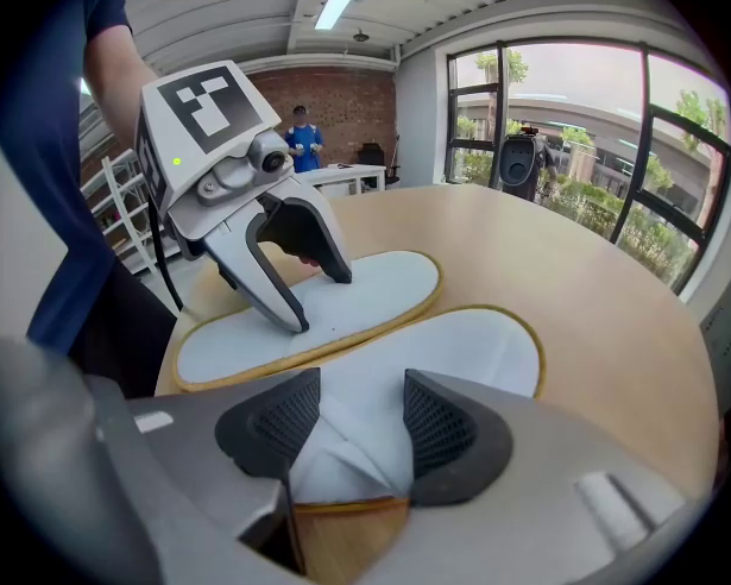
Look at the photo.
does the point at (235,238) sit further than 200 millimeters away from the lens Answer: No
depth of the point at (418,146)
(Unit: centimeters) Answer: Around 237.8 centimeters
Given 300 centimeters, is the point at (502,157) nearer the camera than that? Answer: Yes
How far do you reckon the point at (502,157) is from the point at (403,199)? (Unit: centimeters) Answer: Around 156.6 centimeters
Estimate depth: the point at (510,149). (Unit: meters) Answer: Around 0.971 meters
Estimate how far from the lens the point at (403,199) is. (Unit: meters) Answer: Around 0.435 meters
